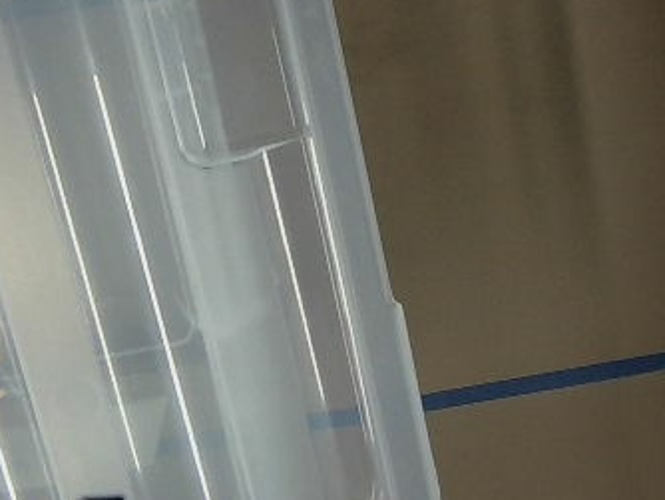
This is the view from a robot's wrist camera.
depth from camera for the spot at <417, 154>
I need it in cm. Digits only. 46.7
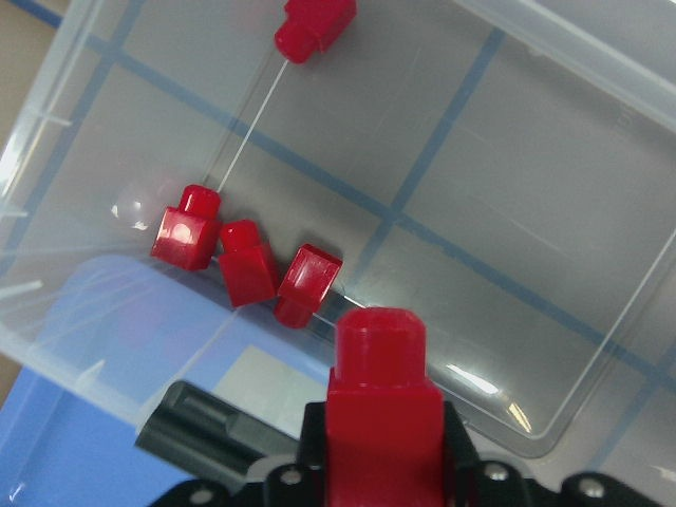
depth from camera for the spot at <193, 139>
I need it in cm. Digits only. 33.1
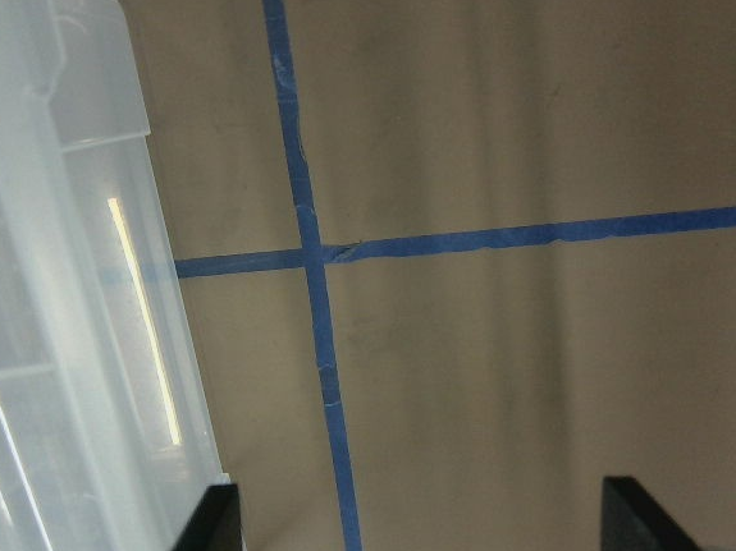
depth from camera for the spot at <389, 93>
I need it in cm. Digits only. 28.0
